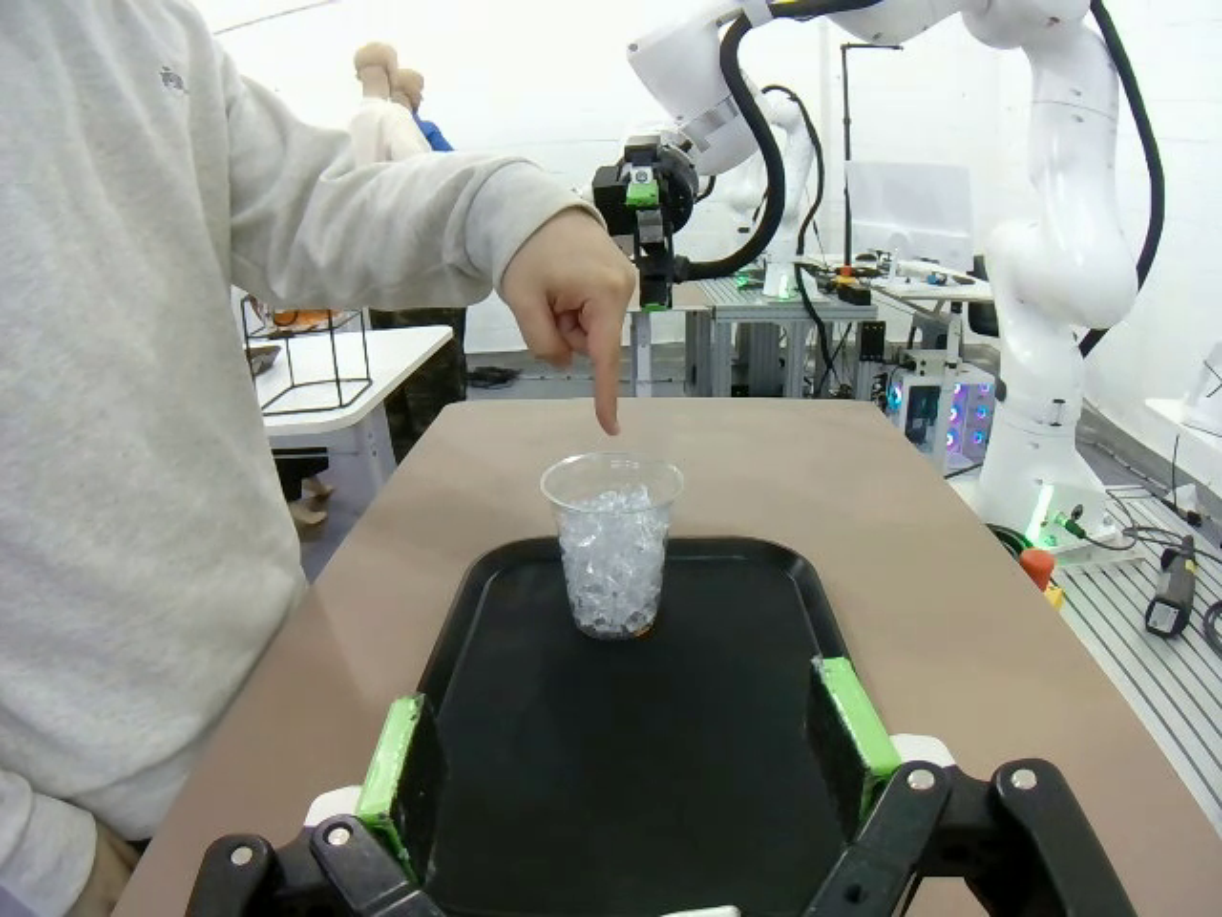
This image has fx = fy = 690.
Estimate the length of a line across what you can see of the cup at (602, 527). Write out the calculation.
Real span ≈ 12.3 cm
Opposite edges: (581, 628), (618, 453)
Apparent span = √((618 − 581)² + (628 − 453)²) = 179 px
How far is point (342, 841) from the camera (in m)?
0.09
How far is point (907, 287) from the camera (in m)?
2.26
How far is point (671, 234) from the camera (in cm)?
58.5
